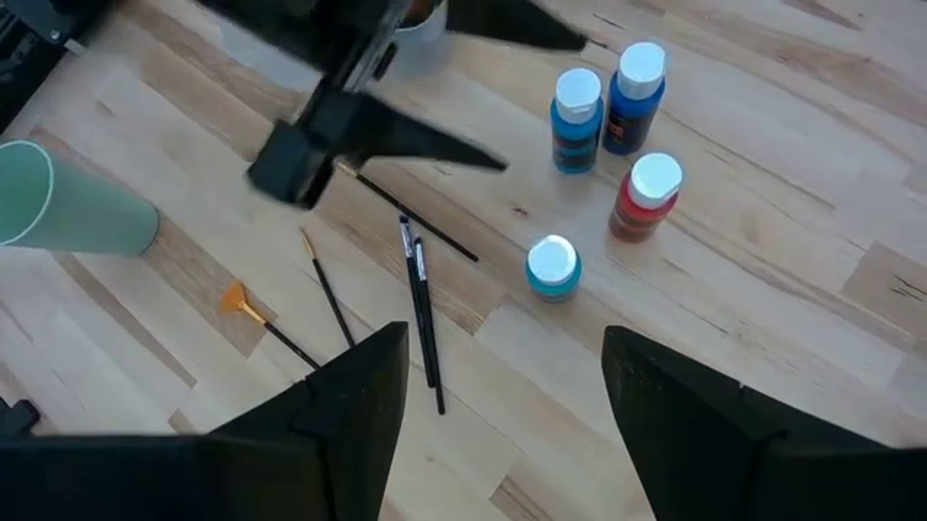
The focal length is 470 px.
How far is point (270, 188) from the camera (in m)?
0.20
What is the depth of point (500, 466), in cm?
34.2
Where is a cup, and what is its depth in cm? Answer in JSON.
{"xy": [68, 212], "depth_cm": 35.8}
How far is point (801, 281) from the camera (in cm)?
32.4
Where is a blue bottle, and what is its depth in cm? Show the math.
Position in the image: (577, 106)
Endpoints: (552, 120), (601, 120)
Size in pixels = 601 - 552 = 49 px
True size ≈ 3.1 cm
Depth = focal length · true size / size in pixels = 470 · 3.1 / 49 = 29.7 cm
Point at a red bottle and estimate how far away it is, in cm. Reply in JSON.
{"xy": [648, 193], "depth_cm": 26.0}
